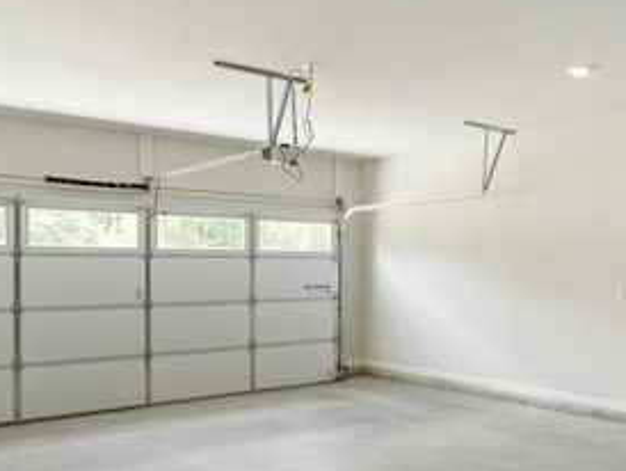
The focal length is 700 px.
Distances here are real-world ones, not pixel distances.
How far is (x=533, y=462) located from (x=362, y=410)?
7.53 feet

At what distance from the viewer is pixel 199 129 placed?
7216 millimetres

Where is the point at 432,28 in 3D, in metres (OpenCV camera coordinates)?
(0.71, -1.19, 3.99)

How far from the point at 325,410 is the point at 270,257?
6.89 ft

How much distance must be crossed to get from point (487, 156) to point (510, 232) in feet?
2.74

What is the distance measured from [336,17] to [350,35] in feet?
0.99

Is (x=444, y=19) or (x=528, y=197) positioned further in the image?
(x=528, y=197)

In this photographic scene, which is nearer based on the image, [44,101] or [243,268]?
[44,101]

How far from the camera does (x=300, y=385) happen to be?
8185mm

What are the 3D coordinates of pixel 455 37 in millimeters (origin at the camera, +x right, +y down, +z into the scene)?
(870, -1179, 4117)

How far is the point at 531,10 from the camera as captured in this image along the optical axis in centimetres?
363

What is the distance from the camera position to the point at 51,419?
6736mm

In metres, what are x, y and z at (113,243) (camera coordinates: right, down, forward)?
(-1.89, 0.09, 7.24)

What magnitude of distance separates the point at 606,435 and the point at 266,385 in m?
3.97

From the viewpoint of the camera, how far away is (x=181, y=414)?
674cm

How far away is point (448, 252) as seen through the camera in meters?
7.61

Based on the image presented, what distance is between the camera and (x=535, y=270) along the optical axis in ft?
21.5

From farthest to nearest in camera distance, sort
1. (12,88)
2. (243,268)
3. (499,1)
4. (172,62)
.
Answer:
(243,268), (12,88), (172,62), (499,1)

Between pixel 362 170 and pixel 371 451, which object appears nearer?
pixel 371 451

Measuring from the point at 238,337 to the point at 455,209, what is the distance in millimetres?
2765

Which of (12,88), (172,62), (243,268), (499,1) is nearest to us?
(499,1)

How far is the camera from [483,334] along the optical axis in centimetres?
714

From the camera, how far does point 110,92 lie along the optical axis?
19.2ft
